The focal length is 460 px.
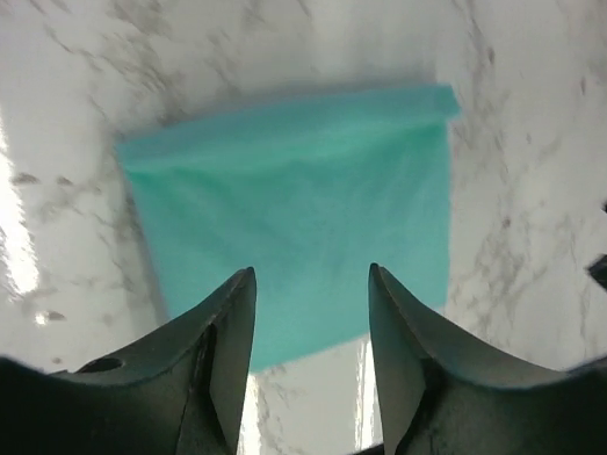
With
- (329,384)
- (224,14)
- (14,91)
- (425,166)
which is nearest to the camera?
(14,91)

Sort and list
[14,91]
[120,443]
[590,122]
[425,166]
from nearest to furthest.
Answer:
[120,443]
[14,91]
[425,166]
[590,122]

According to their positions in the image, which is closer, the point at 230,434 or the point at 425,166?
the point at 230,434

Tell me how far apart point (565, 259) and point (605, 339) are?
187mm

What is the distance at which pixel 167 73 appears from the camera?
10.95 inches

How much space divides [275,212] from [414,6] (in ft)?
0.608

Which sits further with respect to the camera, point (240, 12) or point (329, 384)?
point (329, 384)

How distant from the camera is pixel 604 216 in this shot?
513 millimetres

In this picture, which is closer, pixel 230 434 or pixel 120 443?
pixel 120 443

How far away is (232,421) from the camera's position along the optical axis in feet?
0.363

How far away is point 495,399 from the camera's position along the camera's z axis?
0.145ft

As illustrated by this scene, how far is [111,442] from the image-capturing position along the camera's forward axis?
0.052 metres

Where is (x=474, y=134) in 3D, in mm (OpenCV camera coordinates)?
(150, -82, 393)

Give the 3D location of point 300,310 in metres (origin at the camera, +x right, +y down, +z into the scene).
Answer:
(-0.003, 0.063, 0.346)

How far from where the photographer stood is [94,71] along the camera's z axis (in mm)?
262

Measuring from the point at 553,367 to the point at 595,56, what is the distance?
0.376 meters

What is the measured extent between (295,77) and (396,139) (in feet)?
0.283

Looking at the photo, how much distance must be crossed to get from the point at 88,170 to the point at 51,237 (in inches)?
1.88

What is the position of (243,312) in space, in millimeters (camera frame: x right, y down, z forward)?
(-16, 23, 124)

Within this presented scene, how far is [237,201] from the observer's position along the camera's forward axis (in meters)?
0.302

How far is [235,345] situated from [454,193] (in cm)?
33.8

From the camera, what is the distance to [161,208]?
287 mm

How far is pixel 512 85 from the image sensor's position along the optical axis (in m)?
0.393
